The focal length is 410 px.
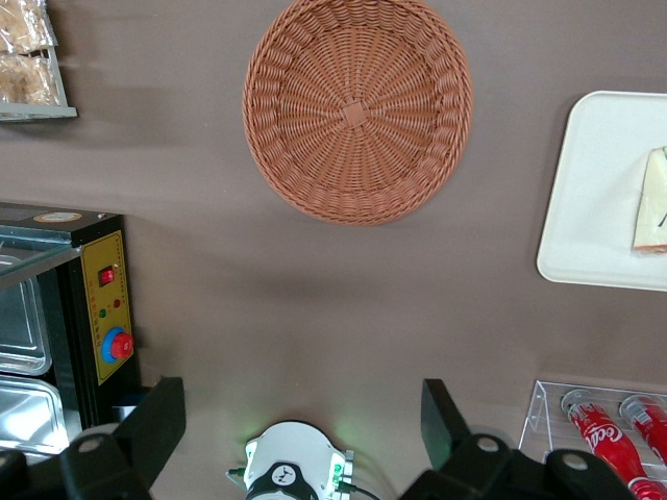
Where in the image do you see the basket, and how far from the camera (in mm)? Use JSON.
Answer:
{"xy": [356, 107], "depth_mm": 556}

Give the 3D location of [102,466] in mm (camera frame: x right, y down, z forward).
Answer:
(-56, 51, 97)

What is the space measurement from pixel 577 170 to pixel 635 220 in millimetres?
113

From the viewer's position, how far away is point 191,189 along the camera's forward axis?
628 millimetres

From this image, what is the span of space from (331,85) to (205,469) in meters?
0.756

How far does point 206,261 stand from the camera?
0.665 metres

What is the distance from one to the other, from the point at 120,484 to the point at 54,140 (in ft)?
2.329

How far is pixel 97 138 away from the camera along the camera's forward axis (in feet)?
2.031

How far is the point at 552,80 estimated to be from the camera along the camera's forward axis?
52.7cm

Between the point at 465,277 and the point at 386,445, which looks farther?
the point at 386,445

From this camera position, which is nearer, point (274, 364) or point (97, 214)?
point (97, 214)

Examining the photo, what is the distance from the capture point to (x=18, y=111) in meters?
0.535

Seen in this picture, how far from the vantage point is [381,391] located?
0.705 metres

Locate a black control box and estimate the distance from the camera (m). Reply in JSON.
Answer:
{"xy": [105, 303], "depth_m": 0.624}

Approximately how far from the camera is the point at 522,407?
68.5 cm

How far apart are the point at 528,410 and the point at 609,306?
218 millimetres

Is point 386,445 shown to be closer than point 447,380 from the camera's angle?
No

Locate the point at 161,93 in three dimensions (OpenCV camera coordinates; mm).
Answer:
(-256, -237, 588)

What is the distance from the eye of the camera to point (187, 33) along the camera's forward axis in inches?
21.98
